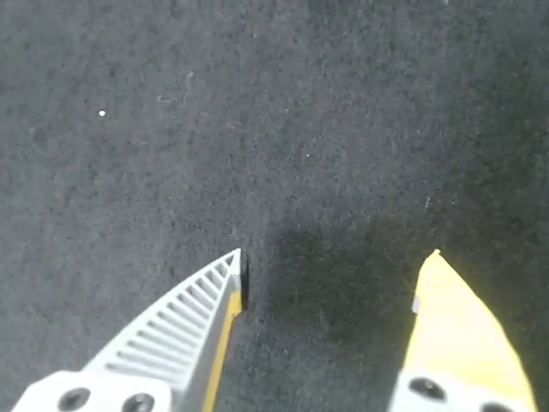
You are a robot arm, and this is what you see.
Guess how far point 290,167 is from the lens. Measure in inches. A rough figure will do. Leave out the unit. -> 6
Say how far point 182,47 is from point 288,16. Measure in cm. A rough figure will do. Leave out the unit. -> 4
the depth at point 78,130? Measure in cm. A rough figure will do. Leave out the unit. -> 15
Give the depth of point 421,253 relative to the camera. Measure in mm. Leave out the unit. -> 142
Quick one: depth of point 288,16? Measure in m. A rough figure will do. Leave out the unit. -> 0.14
